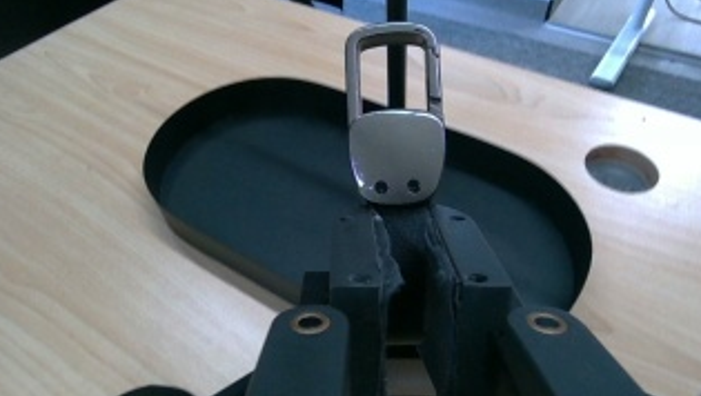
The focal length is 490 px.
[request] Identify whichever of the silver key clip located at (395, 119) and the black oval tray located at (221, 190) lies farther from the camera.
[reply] black oval tray
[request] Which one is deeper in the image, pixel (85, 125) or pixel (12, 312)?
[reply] pixel (85, 125)
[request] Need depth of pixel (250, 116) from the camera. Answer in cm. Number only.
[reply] 39.3
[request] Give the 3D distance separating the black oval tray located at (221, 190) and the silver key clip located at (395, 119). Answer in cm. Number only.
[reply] 28.0
